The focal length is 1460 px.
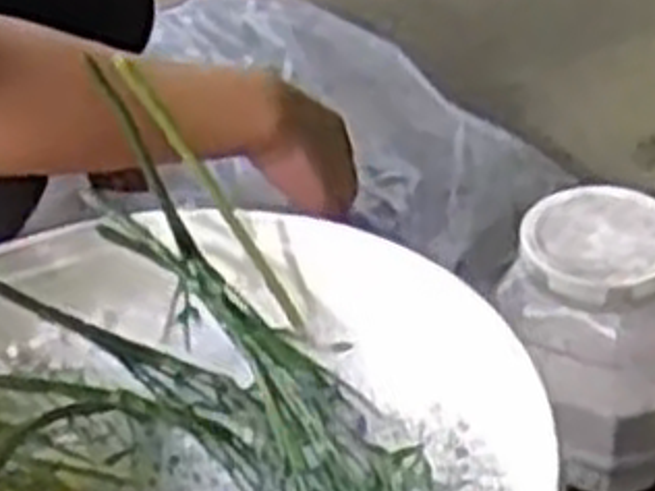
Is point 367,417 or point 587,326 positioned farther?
point 587,326

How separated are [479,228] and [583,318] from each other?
0.195 metres

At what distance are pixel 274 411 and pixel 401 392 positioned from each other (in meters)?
0.071

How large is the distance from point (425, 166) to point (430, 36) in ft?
1.316

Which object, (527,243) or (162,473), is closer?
(162,473)

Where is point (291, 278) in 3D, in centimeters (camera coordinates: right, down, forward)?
(-1.6, 1.5, 65.9)

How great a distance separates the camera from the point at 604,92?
1390mm

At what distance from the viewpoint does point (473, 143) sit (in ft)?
3.700

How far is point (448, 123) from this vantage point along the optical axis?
1.147 metres

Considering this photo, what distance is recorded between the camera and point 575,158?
130.5 cm

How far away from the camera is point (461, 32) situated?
1.513 meters

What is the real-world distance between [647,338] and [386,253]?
31.8 centimetres

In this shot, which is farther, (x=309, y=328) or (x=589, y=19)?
(x=589, y=19)

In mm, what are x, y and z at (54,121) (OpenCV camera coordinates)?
(-124, -57, 675)

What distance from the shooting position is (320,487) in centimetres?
57.1

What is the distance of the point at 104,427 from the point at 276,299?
0.101 m

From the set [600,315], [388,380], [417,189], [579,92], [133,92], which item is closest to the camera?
[133,92]

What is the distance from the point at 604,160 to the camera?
130.0 centimetres

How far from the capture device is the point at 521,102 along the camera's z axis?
54.53 inches

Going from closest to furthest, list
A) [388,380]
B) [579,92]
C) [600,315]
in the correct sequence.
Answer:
1. [388,380]
2. [600,315]
3. [579,92]

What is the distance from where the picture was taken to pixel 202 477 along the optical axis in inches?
23.50

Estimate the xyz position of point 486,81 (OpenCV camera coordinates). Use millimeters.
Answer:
(157, -162, 1434)

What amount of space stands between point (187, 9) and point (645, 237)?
63.6cm
